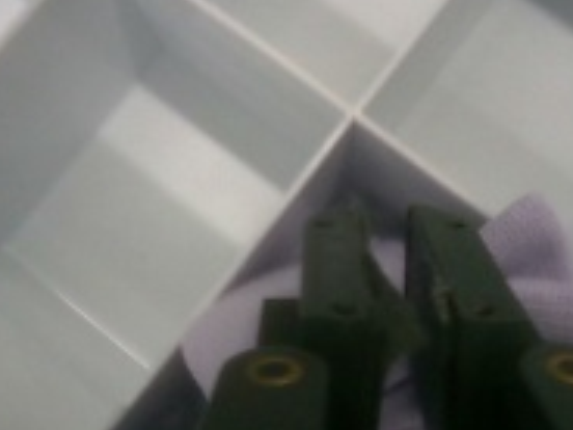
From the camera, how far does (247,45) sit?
129 millimetres

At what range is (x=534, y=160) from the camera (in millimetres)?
171

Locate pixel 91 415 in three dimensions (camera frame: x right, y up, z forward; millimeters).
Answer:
(-39, -40, 138)

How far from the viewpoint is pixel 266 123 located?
177 millimetres

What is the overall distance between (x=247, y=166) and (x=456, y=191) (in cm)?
7.9

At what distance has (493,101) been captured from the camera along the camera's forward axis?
0.573 ft

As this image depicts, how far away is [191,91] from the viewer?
18.1cm

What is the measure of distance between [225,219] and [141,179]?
25 millimetres

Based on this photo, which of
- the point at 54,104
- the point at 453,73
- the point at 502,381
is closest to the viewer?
the point at 502,381

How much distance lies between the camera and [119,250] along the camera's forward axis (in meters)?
0.176

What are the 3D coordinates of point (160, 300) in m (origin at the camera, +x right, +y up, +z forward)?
(-0.032, -0.022, 0.173)

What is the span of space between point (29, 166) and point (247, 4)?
0.233ft

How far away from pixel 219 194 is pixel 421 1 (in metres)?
0.075

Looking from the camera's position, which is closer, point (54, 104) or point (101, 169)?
point (54, 104)

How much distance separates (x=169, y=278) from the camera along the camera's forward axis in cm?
17.4

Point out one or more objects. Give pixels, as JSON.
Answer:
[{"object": "lilac cloth", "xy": [555, 266]}]

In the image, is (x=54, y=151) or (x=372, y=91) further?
(x=54, y=151)

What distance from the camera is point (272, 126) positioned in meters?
0.174
